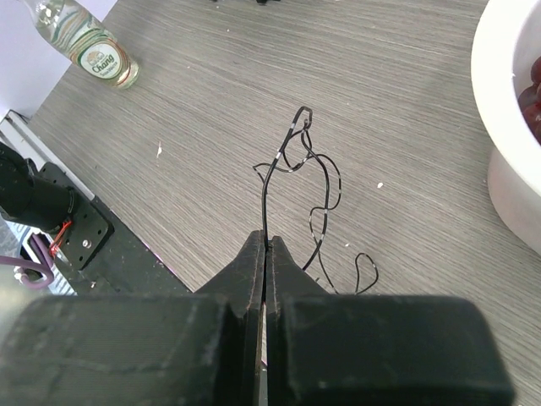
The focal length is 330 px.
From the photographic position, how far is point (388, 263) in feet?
0.905

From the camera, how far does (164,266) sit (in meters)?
0.365

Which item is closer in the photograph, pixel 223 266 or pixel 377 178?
pixel 377 178

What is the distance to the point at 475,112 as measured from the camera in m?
0.286

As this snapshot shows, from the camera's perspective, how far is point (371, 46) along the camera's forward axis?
13.70 inches

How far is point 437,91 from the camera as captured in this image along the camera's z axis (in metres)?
0.305

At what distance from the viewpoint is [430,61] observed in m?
0.317

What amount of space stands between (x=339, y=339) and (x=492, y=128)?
0.147 m

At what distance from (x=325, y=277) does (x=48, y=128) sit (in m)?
0.527

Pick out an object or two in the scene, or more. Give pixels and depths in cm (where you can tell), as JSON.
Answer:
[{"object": "thin dark wire", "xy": [265, 199]}, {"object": "grey wood-grain table", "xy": [169, 169], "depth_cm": 40.7}]

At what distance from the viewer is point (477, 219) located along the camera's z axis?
0.260m

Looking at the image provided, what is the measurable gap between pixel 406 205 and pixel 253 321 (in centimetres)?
25.5

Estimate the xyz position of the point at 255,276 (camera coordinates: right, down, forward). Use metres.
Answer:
(-0.005, 0.021, 0.095)

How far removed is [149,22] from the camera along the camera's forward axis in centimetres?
52.6

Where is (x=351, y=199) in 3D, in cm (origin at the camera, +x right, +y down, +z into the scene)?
(7.3, -0.3, 30.6)

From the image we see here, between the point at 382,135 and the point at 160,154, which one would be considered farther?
the point at 160,154

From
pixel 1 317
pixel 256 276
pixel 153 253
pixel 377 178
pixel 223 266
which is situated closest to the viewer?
pixel 256 276

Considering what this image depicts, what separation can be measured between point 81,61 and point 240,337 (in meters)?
0.499
